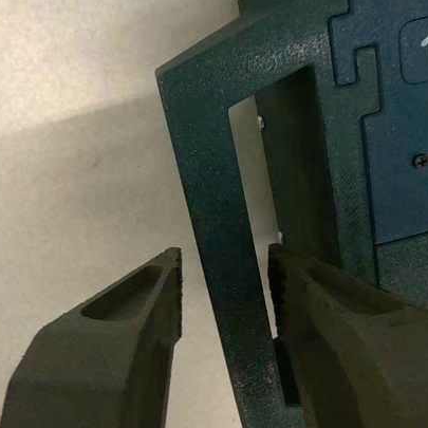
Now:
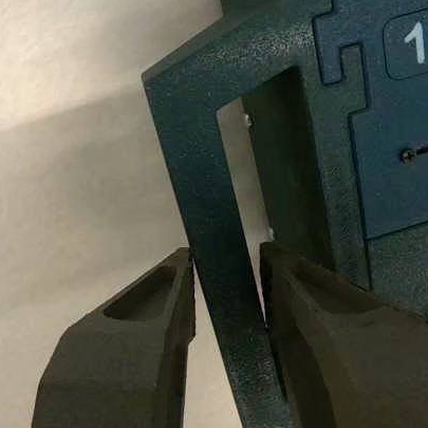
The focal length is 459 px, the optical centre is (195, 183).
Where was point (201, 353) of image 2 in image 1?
hidden
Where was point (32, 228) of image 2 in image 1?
[132, 199]
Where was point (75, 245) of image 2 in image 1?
[172, 218]
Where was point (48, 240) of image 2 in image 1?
[146, 212]
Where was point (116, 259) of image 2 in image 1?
hidden
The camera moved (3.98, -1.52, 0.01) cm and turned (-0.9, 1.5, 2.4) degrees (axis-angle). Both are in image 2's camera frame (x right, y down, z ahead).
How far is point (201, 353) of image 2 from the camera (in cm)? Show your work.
Match in image 1: hidden, so can't triangulate
Depth ≈ 23.8 cm
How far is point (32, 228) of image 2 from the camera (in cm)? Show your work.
Match in image 1: (132, 199)
Lens distortion: small
Without the rotation = (132, 199) rotated by (0.9, -1.5, -2.4) degrees = (120, 195)
Parallax in x = 120 − 32 = 88 px
Pixels from centre = 120 − 195 = -75 px
Depth = (focal length × move right − pixels from centre × move ahead) ÷ parallax = (459 × 3.98 − (-75) × 0.01) ÷ 88 = (1826.82 − (-0.75)) ÷ 88 = 1827.57 ÷ 88 = 20.8 cm
